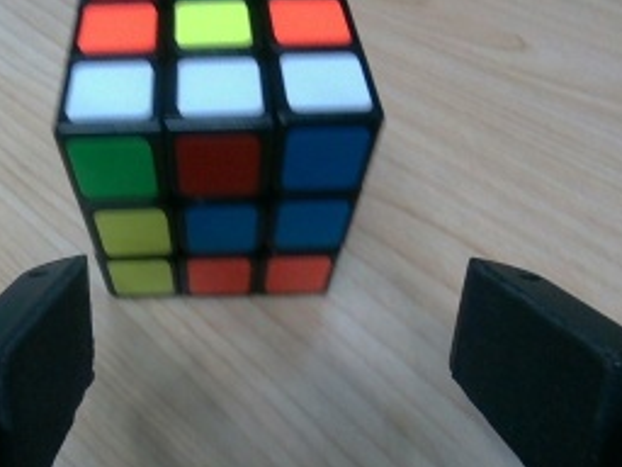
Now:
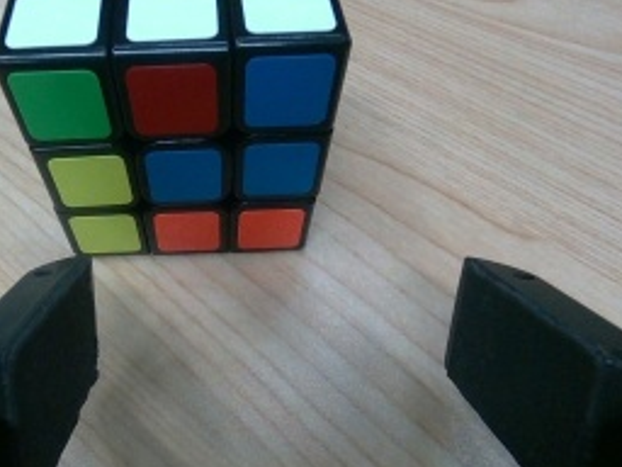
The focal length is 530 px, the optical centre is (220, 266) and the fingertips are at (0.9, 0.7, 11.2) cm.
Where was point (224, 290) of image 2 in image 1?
[251, 331]
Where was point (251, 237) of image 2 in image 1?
[278, 282]
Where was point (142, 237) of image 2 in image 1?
[175, 280]
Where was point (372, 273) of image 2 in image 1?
[392, 317]
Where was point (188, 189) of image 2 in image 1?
[224, 240]
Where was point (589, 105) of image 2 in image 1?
[597, 155]
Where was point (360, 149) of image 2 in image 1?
[379, 195]
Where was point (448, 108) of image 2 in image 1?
[463, 155]
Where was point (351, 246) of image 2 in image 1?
[371, 291]
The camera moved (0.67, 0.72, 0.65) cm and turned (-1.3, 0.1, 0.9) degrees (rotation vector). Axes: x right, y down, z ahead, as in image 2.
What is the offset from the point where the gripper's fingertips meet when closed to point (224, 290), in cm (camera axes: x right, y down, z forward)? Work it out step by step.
Same point in image 1: (251, 331)
Lens distortion: small
Without the rotation = (251, 331) rotated by (1.3, -0.1, -0.9) degrees = (251, 318)
Parallax in y = 318 − 290 = 28 px
Pixels from centre = 318 − 266 = 52 px
Depth = (focal length × move down − pixels from centre × move ahead) ÷ parallax = (530 × 0.72 − 52 × 0.65) ÷ 28 = (381.6 − 33.8) ÷ 28 = 347.8 ÷ 28 = 12.4 cm
Right of the camera = (x − centre x) × depth ÷ focal length = (224 − 220) × 12.4 ÷ 530 = 0.1 cm
Down from the camera = (y − centre y) × depth ÷ focal length = (290 − 266) × 12.4 ÷ 530 = 0.6 cm
Offset = (right, down, depth) − fingertips = (0.1, 0.6, 12.4) − (0.9, 0.7, 11.2) = (-0.8, -0.1, 1.2) cm
Is that point where the fingertips would close? maybe
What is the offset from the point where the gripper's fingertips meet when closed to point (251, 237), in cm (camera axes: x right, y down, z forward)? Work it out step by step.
Same point in image 1: (278, 282)
Lens distortion: small
Without the rotation = (278, 282) rotated by (1.3, -0.1, -0.9) degrees = (277, 269)
Parallax in y = 269 − 237 = 32 px
Pixels from centre = 269 − 266 = 3 px
Depth = (focal length × move down − pixels from centre × move ahead) ÷ parallax = (530 × 0.72 − 3 × 0.65) ÷ 32 = (381.6 − 1.95) ÷ 32 = 379.65 ÷ 32 = 11.9 cm
Right of the camera = (x − centre x) × depth ÷ focal length = (251 − 220) × 11.9 ÷ 530 = 0.7 cm
Down from the camera = (y − centre y) × depth ÷ focal length = (237 − 266) × 11.9 ÷ 530 = -0.7 cm
Offset = (right, down, depth) − fingertips = (0.7, -0.7, 11.9) − (0.9, 0.7, 11.2) = (-0.2, -1.4, 0.7) cm
Is that point where the fingertips would close? maybe
